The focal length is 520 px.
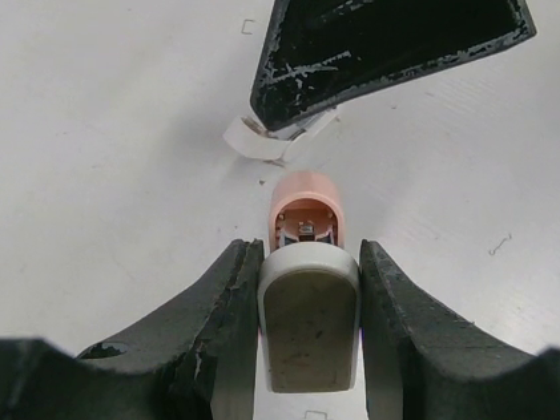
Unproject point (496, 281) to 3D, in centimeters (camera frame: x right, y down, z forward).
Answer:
(14.4, 4.7, 34.0)

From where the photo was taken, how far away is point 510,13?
0.383 ft

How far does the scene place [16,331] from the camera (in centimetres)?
34.0

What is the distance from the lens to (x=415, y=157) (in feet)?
1.202

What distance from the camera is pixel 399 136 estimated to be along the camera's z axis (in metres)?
0.372

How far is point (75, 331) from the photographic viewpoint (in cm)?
33.9

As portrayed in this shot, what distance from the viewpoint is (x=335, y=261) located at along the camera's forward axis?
12.7cm

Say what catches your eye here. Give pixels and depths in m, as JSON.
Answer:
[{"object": "stapler", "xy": [309, 310], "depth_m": 0.131}]

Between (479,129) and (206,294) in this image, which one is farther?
(479,129)

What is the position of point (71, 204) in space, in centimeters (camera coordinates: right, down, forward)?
(-14.2, -0.4, 36.3)

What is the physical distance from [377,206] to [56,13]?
28.9cm

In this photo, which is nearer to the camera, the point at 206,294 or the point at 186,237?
the point at 206,294

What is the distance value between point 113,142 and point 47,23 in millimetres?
119

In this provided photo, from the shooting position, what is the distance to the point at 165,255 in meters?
0.351

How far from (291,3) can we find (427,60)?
39 millimetres

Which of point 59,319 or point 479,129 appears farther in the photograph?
point 479,129

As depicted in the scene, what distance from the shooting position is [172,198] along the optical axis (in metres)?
0.362

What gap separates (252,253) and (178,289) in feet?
0.733
